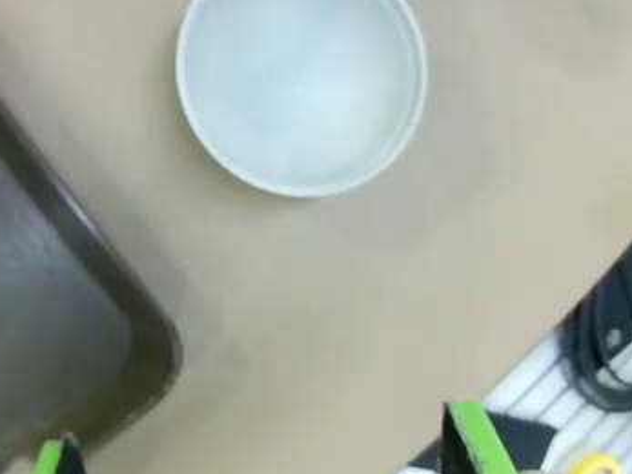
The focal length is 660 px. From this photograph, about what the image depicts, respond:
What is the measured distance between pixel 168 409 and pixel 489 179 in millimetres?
206

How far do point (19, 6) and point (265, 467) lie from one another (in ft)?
0.865

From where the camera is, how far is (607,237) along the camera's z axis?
38.3cm

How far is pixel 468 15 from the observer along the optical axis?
33.5 cm

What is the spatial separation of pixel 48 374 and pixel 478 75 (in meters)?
0.266

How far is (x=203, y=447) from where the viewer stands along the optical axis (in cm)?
32.6

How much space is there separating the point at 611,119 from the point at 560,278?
100 mm

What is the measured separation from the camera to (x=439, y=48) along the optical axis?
1.090ft

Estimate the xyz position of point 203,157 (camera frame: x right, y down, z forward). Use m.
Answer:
(-0.053, -0.037, 0.305)

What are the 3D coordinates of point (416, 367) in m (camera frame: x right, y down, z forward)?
(0.056, 0.071, 0.355)

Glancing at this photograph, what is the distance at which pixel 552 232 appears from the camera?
370 mm

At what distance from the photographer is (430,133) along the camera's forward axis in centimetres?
33.6

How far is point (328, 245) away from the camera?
1.079 ft

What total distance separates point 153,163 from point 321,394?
147 mm

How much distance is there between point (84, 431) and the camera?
285 millimetres

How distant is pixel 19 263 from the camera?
0.913ft

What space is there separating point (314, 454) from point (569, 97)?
0.246 m

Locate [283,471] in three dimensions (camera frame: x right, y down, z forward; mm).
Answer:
(-15, 126, 342)
